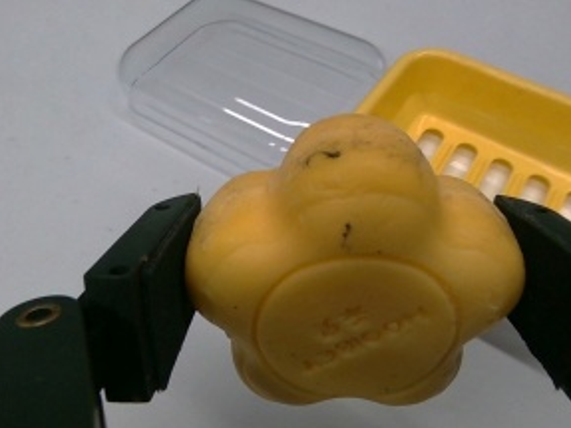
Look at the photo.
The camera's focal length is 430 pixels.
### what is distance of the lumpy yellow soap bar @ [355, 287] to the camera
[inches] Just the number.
2.7

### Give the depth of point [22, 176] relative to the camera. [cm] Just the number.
22.0

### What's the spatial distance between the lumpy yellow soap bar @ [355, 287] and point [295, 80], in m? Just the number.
0.199

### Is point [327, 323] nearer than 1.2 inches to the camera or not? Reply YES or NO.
NO.

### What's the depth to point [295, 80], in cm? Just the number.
24.7

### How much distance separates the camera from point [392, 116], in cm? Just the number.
20.2

